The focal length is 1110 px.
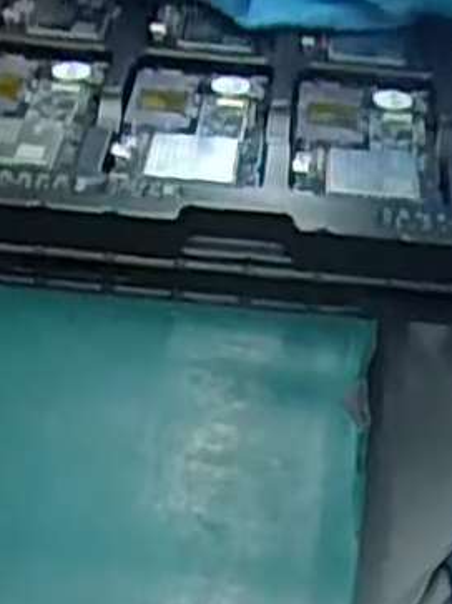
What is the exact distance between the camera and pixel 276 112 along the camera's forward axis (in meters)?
0.553

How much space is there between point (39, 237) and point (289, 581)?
191 millimetres

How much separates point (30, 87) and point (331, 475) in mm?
275

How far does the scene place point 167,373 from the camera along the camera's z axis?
1.440 ft

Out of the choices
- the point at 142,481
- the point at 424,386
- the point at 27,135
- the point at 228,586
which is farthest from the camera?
the point at 424,386

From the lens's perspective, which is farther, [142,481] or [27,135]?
[27,135]

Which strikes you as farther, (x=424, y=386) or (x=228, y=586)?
(x=424, y=386)

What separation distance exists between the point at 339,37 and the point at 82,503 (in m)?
0.346

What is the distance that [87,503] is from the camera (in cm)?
37.4

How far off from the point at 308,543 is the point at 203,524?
3.6 cm

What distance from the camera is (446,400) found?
812mm

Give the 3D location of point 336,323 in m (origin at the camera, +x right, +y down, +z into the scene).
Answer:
(0.046, 0.009, 0.467)

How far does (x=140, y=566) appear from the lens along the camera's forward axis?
357 mm

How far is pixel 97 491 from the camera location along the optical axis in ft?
1.244

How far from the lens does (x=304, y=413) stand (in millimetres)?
422

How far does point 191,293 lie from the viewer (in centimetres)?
47.3

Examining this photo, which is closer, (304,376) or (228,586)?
(228,586)

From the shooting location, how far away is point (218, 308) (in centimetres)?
47.0

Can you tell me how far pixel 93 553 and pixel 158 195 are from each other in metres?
0.174

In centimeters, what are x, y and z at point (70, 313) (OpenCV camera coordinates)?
(-6.5, 0.5, 46.4)

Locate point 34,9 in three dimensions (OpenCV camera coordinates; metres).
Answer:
(-0.107, -0.162, 0.637)

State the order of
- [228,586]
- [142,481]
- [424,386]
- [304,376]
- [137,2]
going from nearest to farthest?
[228,586]
[142,481]
[304,376]
[137,2]
[424,386]

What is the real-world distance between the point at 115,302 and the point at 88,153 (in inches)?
3.10
